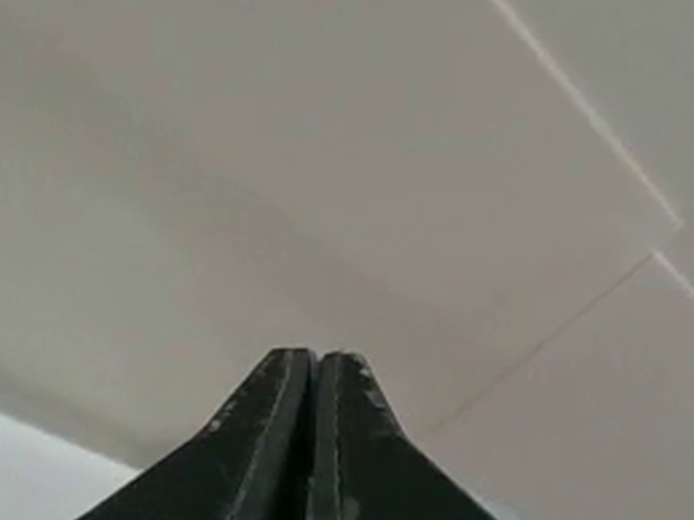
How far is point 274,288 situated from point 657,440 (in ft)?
1.335

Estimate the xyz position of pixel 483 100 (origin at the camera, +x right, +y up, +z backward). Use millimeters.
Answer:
(116, 135, -888)

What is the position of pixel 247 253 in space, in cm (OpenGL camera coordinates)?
(-8.7, 0.6, -91.4)

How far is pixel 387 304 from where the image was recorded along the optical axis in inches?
40.11

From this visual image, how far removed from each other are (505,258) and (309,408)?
3.039ft

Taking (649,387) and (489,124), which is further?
(649,387)

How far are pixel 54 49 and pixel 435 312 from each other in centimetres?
47.8

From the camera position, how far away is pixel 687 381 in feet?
3.386

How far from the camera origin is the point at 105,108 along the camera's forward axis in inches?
30.36

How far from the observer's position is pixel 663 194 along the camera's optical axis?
1.038 metres

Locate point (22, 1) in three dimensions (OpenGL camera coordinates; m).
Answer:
(-0.217, 0.173, -0.696)

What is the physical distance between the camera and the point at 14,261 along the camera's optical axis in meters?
0.835

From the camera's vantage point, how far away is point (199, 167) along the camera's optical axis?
2.743 feet

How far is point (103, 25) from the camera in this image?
72.7 cm

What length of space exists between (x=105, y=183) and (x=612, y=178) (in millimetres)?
481

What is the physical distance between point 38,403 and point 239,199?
0.265m

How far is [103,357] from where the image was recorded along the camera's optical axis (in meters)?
0.939

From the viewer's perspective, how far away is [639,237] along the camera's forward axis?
3.529 feet

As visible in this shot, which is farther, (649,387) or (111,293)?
(649,387)

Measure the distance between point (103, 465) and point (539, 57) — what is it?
53.4 centimetres

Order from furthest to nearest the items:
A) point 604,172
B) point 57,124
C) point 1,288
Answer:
point 604,172, point 1,288, point 57,124

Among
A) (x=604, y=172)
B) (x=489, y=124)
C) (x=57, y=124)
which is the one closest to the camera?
(x=57, y=124)
